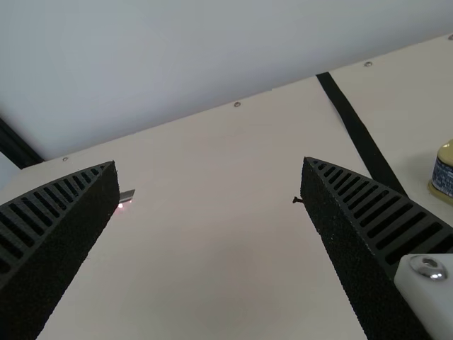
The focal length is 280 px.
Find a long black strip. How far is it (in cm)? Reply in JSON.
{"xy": [381, 173], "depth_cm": 33.9}
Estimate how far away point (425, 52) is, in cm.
49.5
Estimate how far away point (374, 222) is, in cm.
7.8
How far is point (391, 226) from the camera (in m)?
0.075
